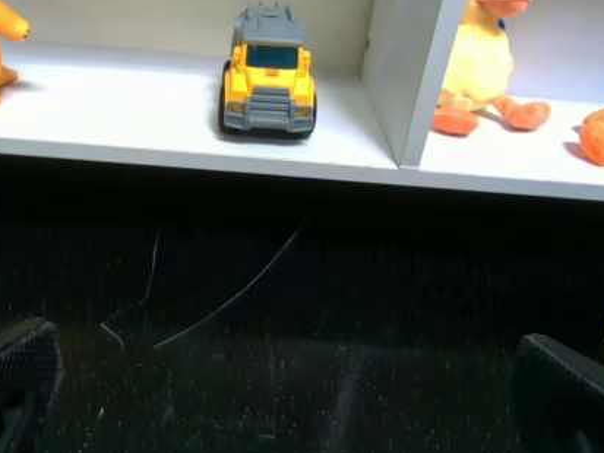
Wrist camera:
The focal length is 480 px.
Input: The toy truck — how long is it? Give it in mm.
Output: 81 millimetres
